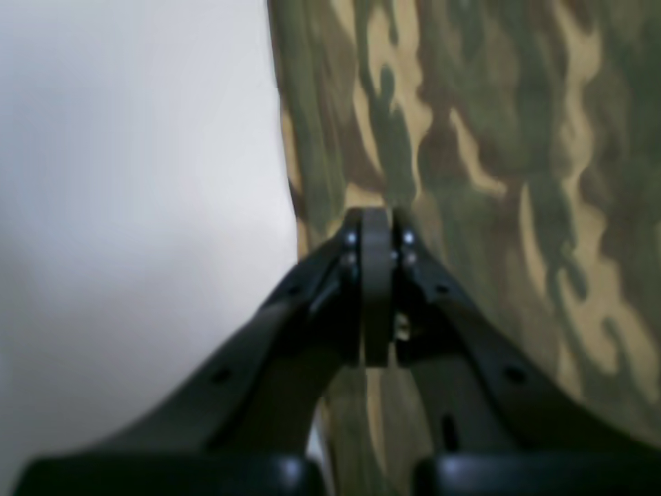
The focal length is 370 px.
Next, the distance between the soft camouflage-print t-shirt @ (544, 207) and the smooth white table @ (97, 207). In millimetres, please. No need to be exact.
Straight line: 223 millimetres.

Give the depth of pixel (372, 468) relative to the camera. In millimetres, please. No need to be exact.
I'd say 153 millimetres.

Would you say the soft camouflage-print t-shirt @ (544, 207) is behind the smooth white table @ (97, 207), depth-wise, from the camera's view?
no

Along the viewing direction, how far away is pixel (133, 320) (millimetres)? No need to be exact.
It's 198 millimetres away.

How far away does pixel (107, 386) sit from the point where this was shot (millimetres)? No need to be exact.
Around 197 millimetres.

